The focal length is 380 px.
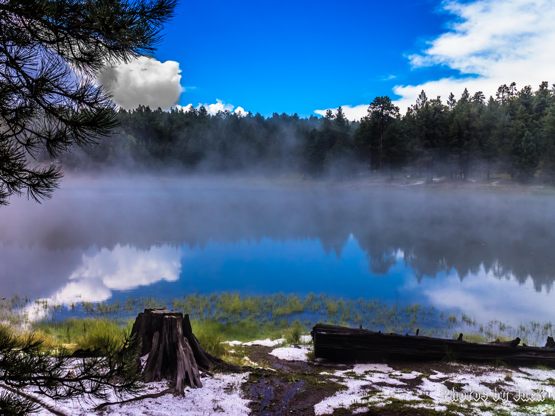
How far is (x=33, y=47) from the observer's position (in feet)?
11.5

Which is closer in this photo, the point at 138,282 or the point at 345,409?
the point at 345,409

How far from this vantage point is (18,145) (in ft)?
17.5

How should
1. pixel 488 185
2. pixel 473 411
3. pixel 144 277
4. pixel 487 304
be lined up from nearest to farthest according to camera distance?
pixel 473 411, pixel 487 304, pixel 144 277, pixel 488 185

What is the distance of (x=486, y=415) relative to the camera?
4.82 m

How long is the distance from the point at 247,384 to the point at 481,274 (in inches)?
649

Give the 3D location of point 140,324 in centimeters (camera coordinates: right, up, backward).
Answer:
(-230, -195, -633)

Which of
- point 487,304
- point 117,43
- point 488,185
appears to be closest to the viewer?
point 117,43

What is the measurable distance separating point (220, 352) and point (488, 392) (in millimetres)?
4724

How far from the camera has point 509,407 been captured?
5.21 m

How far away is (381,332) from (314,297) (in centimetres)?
755

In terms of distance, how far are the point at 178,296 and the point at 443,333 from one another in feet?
30.1

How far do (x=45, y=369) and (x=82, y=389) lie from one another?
1.11ft

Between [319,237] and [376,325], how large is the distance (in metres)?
17.3

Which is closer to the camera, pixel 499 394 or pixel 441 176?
pixel 499 394

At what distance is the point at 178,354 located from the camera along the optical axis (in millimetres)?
5800

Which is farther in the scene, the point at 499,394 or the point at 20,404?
the point at 499,394

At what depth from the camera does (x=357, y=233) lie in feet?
100

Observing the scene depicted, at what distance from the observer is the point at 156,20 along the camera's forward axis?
12.8 feet

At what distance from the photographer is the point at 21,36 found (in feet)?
11.1

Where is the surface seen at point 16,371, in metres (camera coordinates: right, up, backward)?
(-2.01, -1.26, -2.87)

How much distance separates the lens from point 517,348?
7.51m

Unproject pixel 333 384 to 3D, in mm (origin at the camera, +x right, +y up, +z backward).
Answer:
(864, -2764, -6093)
